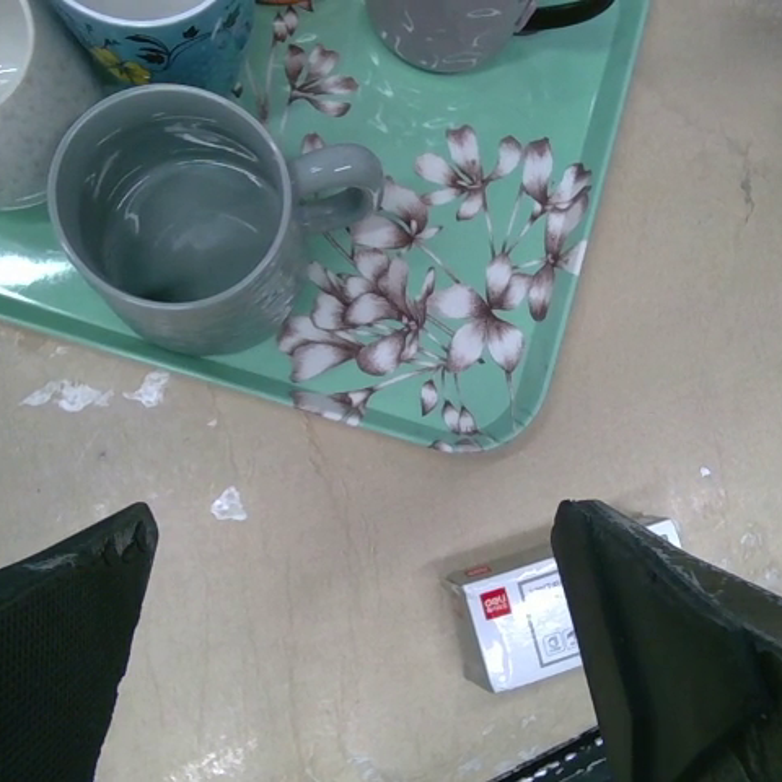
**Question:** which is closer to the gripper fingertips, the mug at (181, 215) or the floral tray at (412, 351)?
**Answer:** the floral tray

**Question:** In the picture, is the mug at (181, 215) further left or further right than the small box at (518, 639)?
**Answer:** left

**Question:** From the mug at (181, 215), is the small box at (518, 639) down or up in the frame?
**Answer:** down

